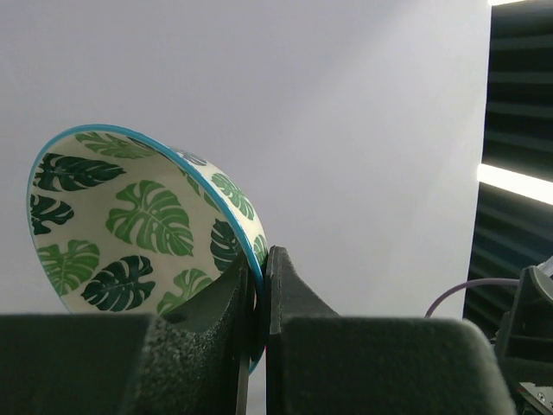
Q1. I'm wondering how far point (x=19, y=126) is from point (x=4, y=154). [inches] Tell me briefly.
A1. That's roughly 1.5 in.

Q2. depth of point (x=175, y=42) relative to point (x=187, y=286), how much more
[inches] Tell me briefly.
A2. The gap is 9.1 in.

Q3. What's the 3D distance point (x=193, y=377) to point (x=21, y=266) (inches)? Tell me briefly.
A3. 20.3 in

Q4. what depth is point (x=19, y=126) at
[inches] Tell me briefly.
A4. The depth is 15.4 in.

